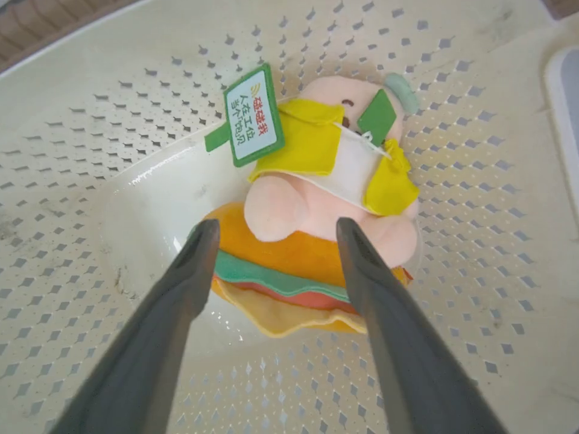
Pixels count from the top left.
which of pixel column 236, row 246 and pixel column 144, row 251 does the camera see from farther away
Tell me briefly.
It would be pixel column 144, row 251.

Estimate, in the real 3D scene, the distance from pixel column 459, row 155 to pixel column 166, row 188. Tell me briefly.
It's about 217 mm.

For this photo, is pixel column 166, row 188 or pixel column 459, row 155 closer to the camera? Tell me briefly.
Pixel column 459, row 155, I think.

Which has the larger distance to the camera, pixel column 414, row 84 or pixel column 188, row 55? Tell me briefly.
Pixel column 414, row 84 is further away.

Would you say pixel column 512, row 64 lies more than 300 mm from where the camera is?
No.

